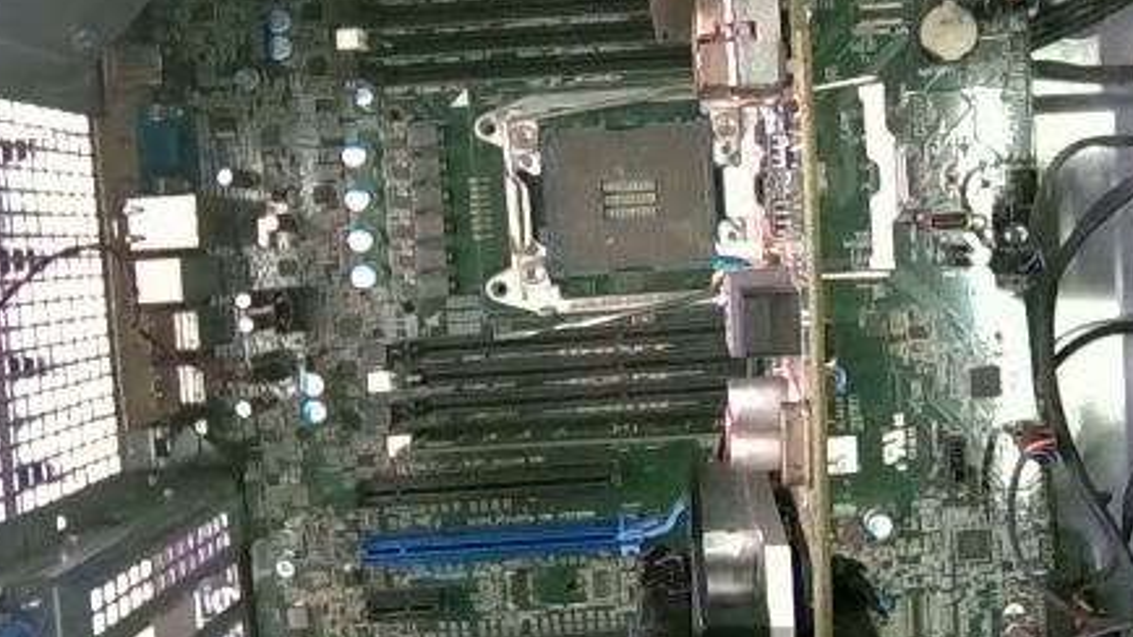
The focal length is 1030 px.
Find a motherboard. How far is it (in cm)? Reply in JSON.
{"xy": [476, 215], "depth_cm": 35.5}
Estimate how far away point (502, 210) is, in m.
0.355
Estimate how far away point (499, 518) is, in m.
0.360
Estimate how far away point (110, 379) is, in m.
0.316
